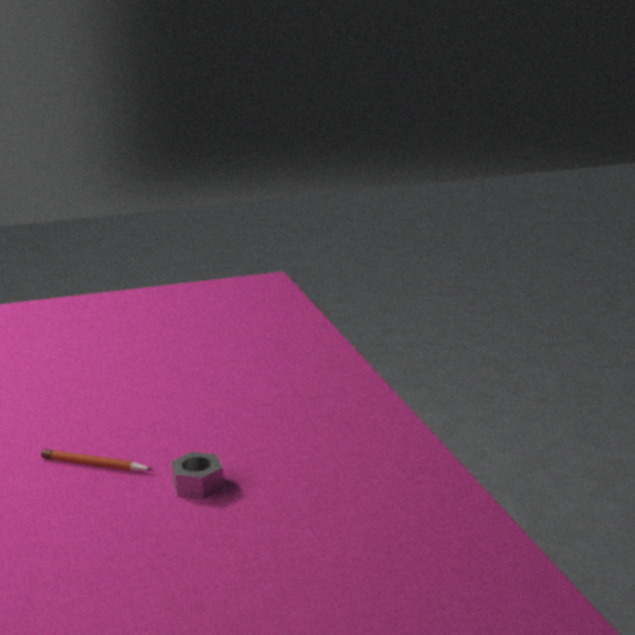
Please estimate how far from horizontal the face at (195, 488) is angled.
90 deg

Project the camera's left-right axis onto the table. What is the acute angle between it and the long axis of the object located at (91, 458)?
15 deg

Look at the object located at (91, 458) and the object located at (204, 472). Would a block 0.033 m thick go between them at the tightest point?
No

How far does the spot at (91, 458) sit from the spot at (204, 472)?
0.113 m

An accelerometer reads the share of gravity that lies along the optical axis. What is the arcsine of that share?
21 deg

